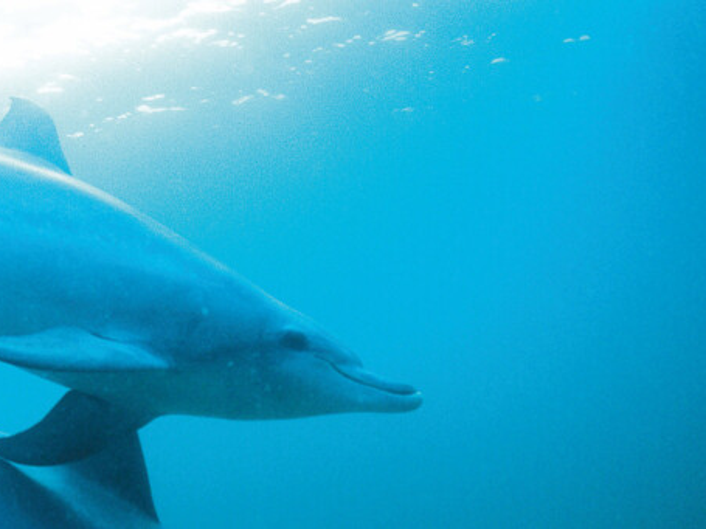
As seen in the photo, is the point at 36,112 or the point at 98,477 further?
the point at 36,112

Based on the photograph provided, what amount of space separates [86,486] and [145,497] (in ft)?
0.84

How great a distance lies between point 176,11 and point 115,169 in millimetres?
10909

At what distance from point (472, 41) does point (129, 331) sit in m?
22.2

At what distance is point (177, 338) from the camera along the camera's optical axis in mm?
2459

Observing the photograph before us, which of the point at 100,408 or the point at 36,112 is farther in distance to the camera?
the point at 36,112

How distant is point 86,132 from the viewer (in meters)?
20.9

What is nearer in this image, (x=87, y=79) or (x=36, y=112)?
(x=36, y=112)

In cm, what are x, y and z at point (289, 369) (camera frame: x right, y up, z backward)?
(-23, -38, -259)

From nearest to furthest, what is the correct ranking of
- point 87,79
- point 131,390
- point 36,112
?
point 131,390 → point 36,112 → point 87,79

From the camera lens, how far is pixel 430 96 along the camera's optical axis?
27.8 m

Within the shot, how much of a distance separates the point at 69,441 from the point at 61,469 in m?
0.34

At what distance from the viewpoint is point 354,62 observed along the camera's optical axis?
73.0 feet

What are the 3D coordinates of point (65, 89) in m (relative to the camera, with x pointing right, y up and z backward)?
(-7.51, 4.64, -17.66)

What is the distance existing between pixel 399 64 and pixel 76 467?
867 inches

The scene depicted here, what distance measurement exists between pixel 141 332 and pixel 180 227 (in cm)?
3516

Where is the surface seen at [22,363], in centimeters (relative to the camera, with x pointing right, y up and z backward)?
(-104, -32, -210)

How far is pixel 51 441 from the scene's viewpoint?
2364 mm

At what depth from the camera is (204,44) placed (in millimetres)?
17669

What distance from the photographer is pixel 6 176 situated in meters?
2.79

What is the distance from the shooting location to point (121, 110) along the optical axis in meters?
20.3

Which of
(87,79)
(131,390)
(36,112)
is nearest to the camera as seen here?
(131,390)

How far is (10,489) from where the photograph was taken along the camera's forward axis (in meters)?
2.47
